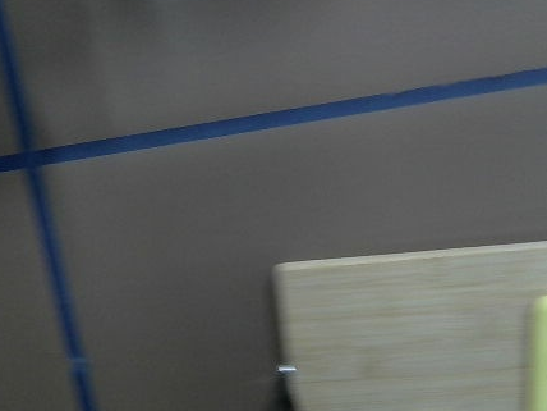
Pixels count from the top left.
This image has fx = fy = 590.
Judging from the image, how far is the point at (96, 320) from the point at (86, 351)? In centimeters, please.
2.2cm
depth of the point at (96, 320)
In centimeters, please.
39.2cm
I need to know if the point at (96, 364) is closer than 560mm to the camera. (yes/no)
yes
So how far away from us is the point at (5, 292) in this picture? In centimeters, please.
39.4cm
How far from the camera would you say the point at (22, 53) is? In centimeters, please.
38.2cm
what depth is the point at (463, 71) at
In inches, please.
14.4in
